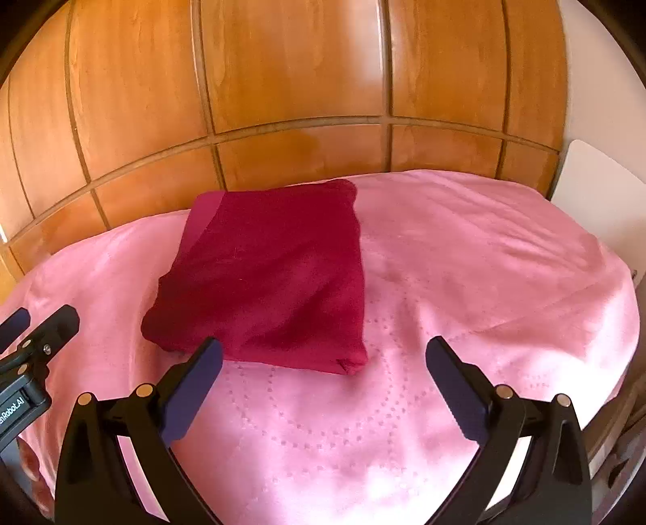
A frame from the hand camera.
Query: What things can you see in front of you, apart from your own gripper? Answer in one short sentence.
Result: I can see a folded cloth lying on a sheet-covered bed with a panelled headboard behind it.
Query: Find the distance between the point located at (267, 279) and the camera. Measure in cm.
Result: 20.7
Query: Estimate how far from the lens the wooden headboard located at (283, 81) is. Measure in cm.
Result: 39.3
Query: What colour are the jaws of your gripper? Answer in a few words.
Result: Black and dark grey.
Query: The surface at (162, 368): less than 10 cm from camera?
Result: no
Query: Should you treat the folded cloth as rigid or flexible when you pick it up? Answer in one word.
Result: Flexible
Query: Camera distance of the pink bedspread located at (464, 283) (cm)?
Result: 26.6
